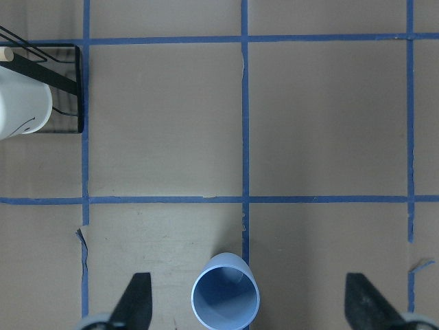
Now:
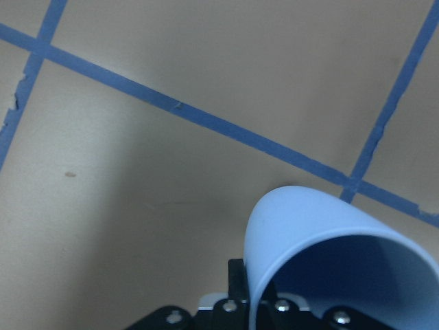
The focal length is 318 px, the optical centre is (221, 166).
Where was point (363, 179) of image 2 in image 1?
[415, 194]
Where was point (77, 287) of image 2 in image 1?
[303, 302]
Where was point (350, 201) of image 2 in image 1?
[414, 207]
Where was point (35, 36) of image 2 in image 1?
[241, 195]
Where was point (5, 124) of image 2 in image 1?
[243, 239]
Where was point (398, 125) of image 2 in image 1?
[418, 163]
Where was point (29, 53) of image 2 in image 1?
[241, 203]
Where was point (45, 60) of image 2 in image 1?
[250, 203]
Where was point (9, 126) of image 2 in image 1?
[245, 238]
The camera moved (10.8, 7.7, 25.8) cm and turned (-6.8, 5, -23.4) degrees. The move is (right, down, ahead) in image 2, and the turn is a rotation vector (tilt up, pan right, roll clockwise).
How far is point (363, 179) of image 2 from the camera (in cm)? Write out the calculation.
Match in image 1: (415, 194)
Lens distortion: small
With the camera's turn undone = (415, 194) rotated by (6.8, -5, 23.4) degrees = (359, 222)
Disparity in y = 222 - 179 = 43 px
Pixels from centre = 222 - 166 = 56 px
Depth = (focal length · move down - pixels from centre · move ahead) / disparity = (318 · 7.7 - 56 · 25.8) / 43 = (2448.6 - 1444.8) / 43 = 1003.8 / 43 = 23.3 cm
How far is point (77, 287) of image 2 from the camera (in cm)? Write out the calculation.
Match in image 1: (303, 302)
Lens distortion: small
With the camera's turn undone = (303, 302) rotated by (6.8, -5, 23.4) degrees = (222, 273)
Disparity in x = 222 - 77 = 145 px
Pixels from centre = 222 - 221 = 1 px
Depth = (focal length · move right - pixels from centre · move ahead) / disparity = (318 · 10.8 - 1 · 25.8) / 145 = (3434.4 - 25.8) / 145 = 3408.6 / 145 = 23.5 cm
